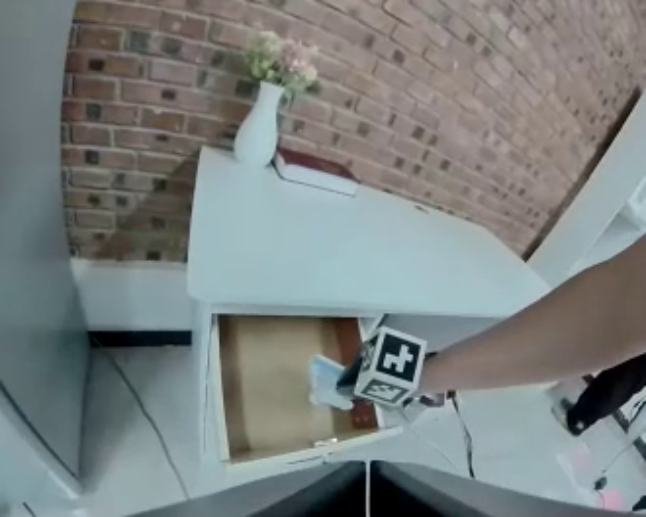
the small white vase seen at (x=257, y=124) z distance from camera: 0.765 m
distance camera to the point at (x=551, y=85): 1.027 m
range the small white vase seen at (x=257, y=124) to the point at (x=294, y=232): 0.361 m
